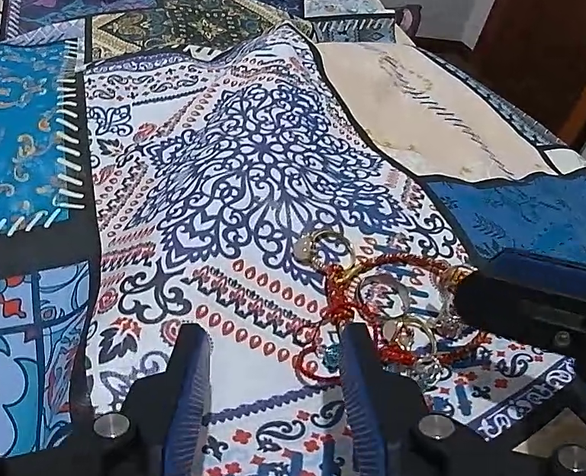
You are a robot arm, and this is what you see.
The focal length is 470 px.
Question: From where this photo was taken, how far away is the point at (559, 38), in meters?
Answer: Approximately 1.565 m.

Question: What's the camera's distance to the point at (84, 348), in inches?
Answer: The camera is 5.6 in from the point at (84, 348).

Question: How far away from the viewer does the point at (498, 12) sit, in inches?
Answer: 72.9 in from the camera.

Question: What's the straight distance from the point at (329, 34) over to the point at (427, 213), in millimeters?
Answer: roughly 454 mm

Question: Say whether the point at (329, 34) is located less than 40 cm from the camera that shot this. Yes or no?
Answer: no

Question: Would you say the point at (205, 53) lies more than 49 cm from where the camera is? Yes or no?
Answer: no

